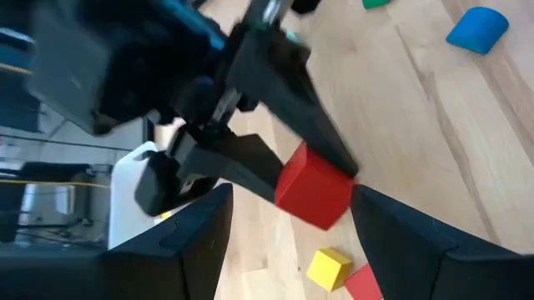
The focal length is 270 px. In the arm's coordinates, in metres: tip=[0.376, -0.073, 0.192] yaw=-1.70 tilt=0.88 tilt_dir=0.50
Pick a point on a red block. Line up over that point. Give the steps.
Red block: at (314, 187)
Going straight down, the gripper lands at: (317, 205)
Error right in the image ≈ 0.001 m
Error up in the image ≈ 0.008 m
Image right, in the arm's axes = (cos(yaw), sin(yaw)) = (cos(-1.70), sin(-1.70)) = (-0.129, -0.992)
Image up, in the arm's axes = (-sin(yaw), cos(yaw)) = (0.992, -0.129)
Move = error right × image right + error up × image up = 0.001 × (-0.129, -0.992) + 0.008 × (0.992, -0.129) = (0.008, -0.002) m
New position = tip + move = (0.376, -0.073) + (0.008, -0.002) = (0.384, -0.075) m
Length of the move = √(0.008² + (-0.002)²) = 0.008 m
Lined up to begin with (within 0.02 m)? 0.008 < 0.02, so yes
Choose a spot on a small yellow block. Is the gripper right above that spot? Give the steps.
Small yellow block: at (329, 270)
Going straight down, the gripper lands at: (317, 205)
Error right in the image ≈ -0.066 m, ignoring height (the point only appears right of the landing spot because of the viewpoint)
Error up in the image ≈ -0.043 m
Image right, in the arm's axes = (cos(yaw), sin(yaw)) = (cos(-1.70), sin(-1.70)) = (-0.129, -0.992)
Image up, in the arm's axes = (-sin(yaw), cos(yaw)) = (0.992, -0.129)
Move = error right × image right + error up × image up = -0.066 × (-0.129, -0.992) + (-0.043) × (0.992, -0.129) = (-0.034, 0.071) m
New position = tip + move = (0.376, -0.073) + (-0.034, 0.071) = (0.342, -0.002) m
Length of the move = √((-0.034)² + 0.071²) = 0.079 m
Lined up (within 0.02 m)? 0.079 ≥ 0.02, so no
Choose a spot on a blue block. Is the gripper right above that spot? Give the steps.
Blue block: at (481, 27)
Going straight down, the gripper lands at: (317, 205)
Error right in the image ≈ 0.097 m
Error up in the image ≈ 0.163 m
Image right, in the arm's axes = (cos(yaw), sin(yaw)) = (cos(-1.70), sin(-1.70)) = (-0.129, -0.992)
Image up, in the arm's axes = (-sin(yaw), cos(yaw)) = (0.992, -0.129)
Move = error right × image right + error up × image up = 0.097 × (-0.129, -0.992) + 0.163 × (0.992, -0.129) = (0.149, -0.117) m
New position = tip + move = (0.376, -0.073) + (0.149, -0.117) = (0.525, -0.190) m
Length of the move = √(0.149² + (-0.117)²) = 0.189 m
Lined up (within 0.02 m)? 0.189 ≥ 0.02, so no
